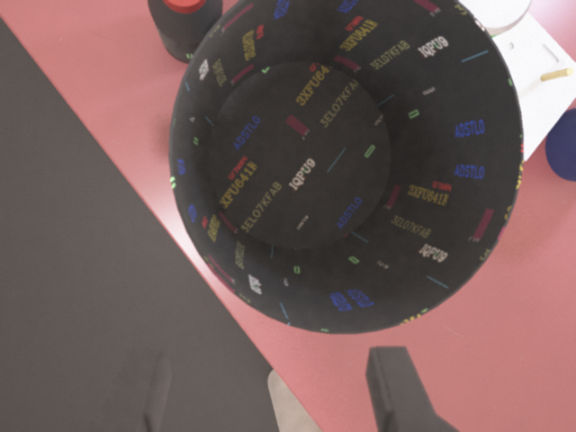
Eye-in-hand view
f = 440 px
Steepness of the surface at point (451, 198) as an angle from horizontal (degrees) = 86
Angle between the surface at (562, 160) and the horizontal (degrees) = 88
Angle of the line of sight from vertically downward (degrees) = 12
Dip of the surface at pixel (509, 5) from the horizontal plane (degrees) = 0
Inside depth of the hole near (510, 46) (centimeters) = 0.3
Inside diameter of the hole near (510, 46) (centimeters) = 0.7
